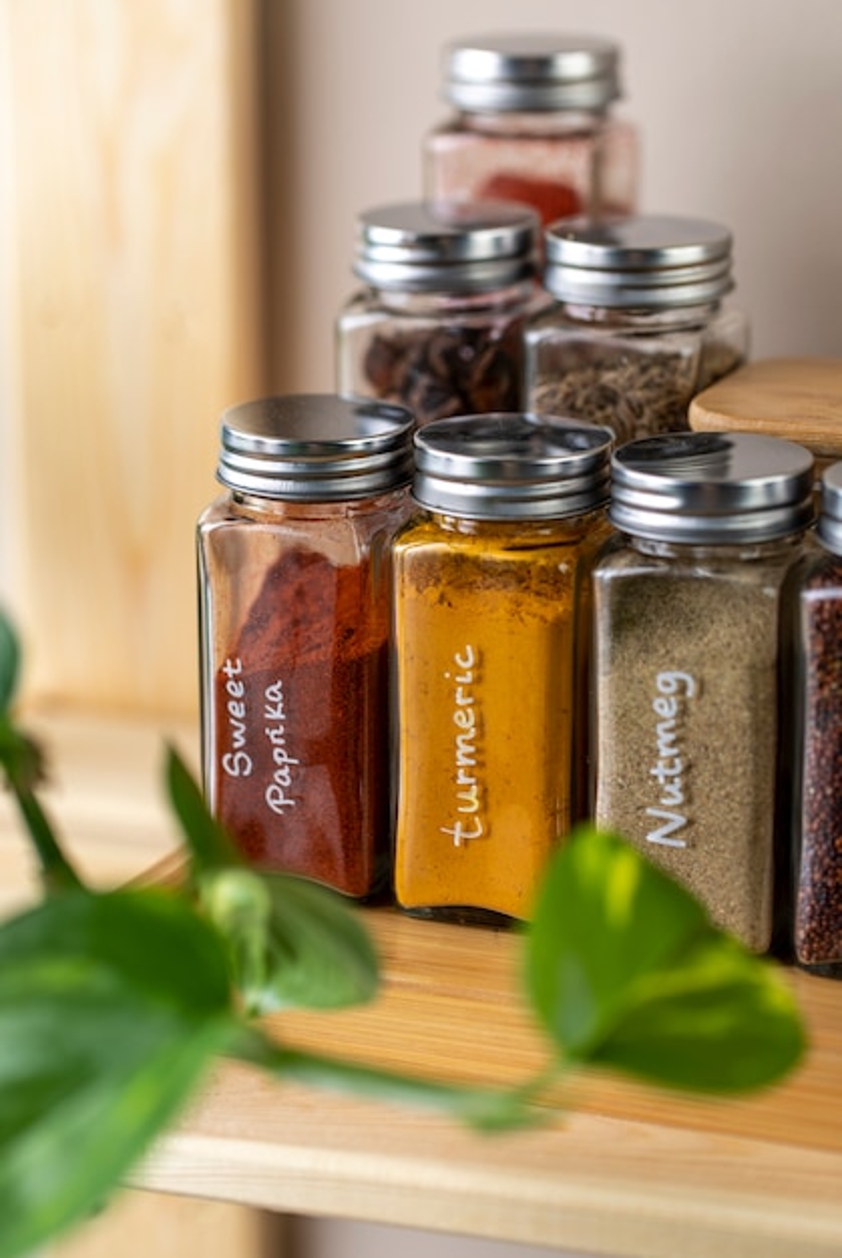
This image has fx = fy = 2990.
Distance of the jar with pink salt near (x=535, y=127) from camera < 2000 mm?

yes

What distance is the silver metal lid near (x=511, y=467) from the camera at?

612 mm

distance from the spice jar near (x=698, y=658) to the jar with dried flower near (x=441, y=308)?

138 mm

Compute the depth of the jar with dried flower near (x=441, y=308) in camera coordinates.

703 mm

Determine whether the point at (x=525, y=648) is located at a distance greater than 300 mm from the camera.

yes

